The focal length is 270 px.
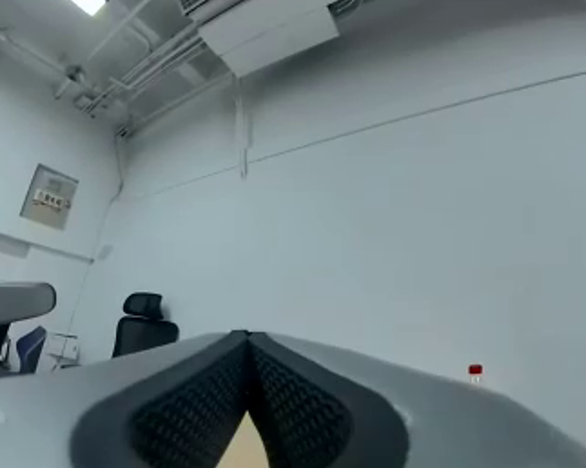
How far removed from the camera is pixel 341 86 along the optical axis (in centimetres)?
162.7

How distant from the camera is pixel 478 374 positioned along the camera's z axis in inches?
38.56

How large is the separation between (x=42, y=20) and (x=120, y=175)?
1720mm

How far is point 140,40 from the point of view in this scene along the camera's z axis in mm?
1680

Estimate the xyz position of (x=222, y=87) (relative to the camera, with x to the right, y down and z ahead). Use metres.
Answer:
(-0.609, -1.303, 2.179)

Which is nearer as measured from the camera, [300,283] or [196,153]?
[300,283]

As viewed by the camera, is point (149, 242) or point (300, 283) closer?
point (300, 283)

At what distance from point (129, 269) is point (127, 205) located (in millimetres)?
691

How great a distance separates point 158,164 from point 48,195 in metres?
1.107

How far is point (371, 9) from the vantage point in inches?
65.76

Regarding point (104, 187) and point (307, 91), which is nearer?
point (307, 91)

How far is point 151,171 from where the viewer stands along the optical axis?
7.726ft

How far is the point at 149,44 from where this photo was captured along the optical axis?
1.713 m

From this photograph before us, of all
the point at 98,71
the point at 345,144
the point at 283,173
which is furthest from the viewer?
the point at 98,71

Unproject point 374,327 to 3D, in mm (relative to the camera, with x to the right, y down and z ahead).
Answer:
(368, 419, 1217)

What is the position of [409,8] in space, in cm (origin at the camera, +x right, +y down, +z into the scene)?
(88.1, -154.6, 152.4)

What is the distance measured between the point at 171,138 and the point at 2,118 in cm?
161.6

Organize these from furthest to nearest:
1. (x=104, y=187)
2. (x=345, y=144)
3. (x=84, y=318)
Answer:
(x=104, y=187) > (x=84, y=318) > (x=345, y=144)

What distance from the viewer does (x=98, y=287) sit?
7.419 ft

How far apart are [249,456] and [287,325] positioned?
81.6 cm

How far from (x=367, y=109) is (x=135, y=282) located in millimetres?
2143

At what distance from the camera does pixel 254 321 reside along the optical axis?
1486 millimetres

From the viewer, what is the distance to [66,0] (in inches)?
47.24
